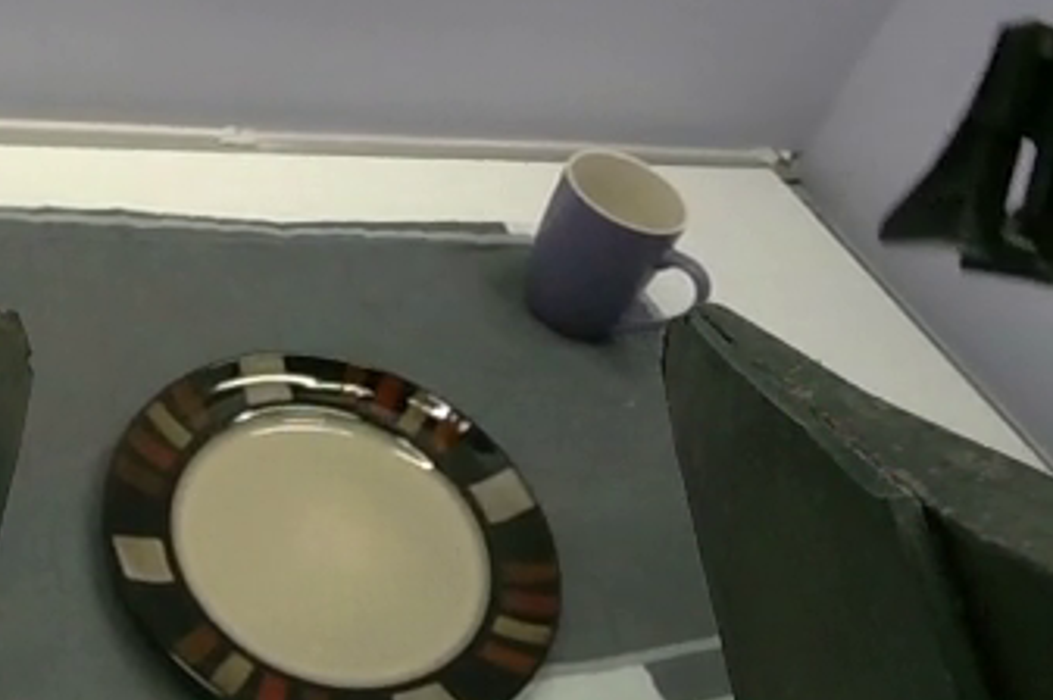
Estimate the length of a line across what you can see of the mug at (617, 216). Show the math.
Actual size ≈ 11.5 cm
Edge pixels: (617, 154), (617, 332)
Size in the image = 332 − 154 = 178 px
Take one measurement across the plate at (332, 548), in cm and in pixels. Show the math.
Actual size ≈ 22.1 cm
Edge pixels: (105, 494), (557, 607)
Size in the image = √((557 − 105)² + (607 − 494)²) = 466 px
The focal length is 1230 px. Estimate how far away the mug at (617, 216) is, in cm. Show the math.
Distance = focal length × actual size ÷ size in the image = 1230 × 11.5 ÷ 178 = 79.5 cm
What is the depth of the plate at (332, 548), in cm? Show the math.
Distance = focal length × actual size ÷ size in the image = 1230 × 22.1 ÷ 466 = 58.3 cm
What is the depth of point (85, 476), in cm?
57.7
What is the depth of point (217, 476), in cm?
59.7
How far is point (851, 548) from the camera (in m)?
0.09
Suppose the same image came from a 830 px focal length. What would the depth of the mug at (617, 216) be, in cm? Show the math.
Distance = focal length × actual size ÷ size in the image = 830 × 11.5 ÷ 178 = 53.6 cm
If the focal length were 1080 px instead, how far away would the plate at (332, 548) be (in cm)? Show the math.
Distance = focal length × actual size ÷ size in the image = 1080 × 22.1 ÷ 466 = 51.2 cm
